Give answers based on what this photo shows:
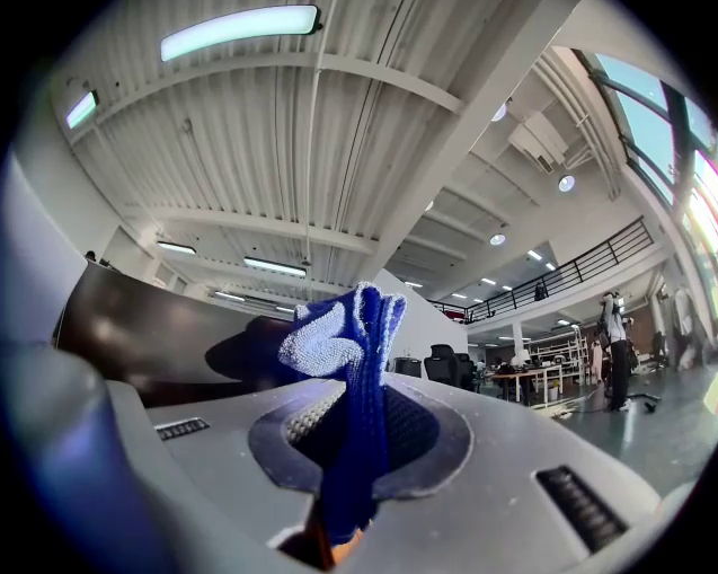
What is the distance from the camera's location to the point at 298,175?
162.3 centimetres

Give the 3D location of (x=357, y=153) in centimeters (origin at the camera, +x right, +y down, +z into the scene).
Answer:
(-1.9, -126.7, 138.2)

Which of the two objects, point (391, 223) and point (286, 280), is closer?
point (391, 223)

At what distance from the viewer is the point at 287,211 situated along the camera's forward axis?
2.125 meters

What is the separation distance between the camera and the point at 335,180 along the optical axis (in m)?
1.685

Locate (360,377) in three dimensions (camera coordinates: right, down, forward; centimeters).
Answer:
(0.0, 4.9, 8.6)

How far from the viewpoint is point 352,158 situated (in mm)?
1427

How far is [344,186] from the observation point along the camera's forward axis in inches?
68.59

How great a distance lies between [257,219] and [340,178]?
4.617ft

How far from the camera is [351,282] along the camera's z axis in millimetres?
3948

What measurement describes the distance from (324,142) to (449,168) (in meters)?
1.140

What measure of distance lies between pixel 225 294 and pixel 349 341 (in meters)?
6.070

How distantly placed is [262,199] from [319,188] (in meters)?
0.835

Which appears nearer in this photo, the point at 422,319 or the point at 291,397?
the point at 291,397

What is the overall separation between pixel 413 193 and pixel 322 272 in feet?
8.420

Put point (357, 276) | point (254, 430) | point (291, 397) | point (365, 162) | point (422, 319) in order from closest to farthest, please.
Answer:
point (254, 430) < point (291, 397) < point (365, 162) < point (357, 276) < point (422, 319)

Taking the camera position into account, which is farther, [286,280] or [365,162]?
[286,280]

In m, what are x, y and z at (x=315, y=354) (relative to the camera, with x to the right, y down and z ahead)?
(-0.023, 0.036, 0.085)

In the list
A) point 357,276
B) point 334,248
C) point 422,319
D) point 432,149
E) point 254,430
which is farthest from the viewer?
point 422,319

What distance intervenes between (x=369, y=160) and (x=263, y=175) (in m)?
1.213

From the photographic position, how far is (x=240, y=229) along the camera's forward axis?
2.501m

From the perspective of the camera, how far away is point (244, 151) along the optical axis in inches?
52.33

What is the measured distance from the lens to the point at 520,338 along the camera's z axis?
3782 millimetres
